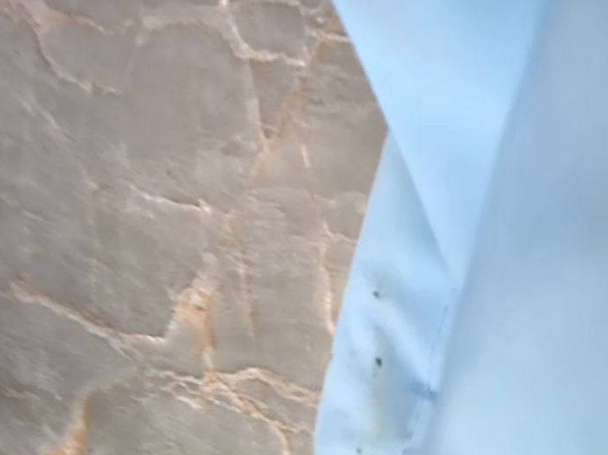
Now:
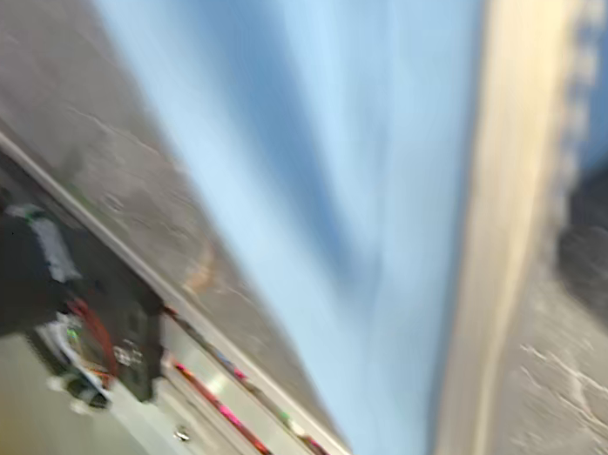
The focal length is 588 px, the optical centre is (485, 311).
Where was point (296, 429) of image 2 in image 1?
out of view
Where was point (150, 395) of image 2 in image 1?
out of view
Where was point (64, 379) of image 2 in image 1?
out of view
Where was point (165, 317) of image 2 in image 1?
out of view
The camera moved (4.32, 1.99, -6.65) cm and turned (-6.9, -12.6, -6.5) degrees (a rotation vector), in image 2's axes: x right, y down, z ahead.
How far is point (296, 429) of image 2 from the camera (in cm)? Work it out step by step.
Same point in image 1: out of view, so can't triangulate
Depth by eye ≈ 26.8 cm
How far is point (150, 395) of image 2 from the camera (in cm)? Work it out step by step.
Same point in image 1: out of view, so can't triangulate
Depth by eye ≈ 33.1 cm
